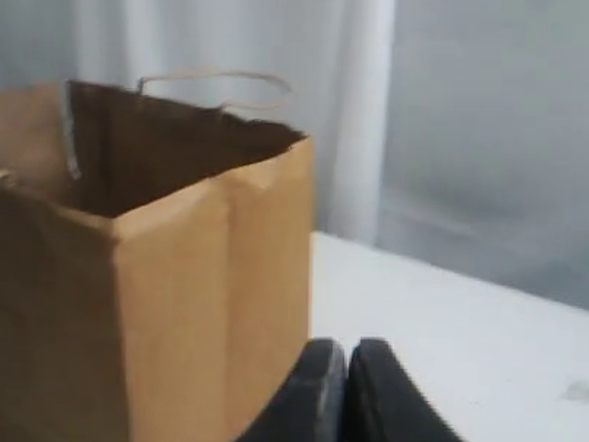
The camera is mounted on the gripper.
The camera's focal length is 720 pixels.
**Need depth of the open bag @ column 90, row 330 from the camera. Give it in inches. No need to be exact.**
About 13 in from the camera.

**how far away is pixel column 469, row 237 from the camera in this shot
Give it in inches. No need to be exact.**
Roughly 36 in from the viewpoint.

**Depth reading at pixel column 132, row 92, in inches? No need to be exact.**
That's 19 in.

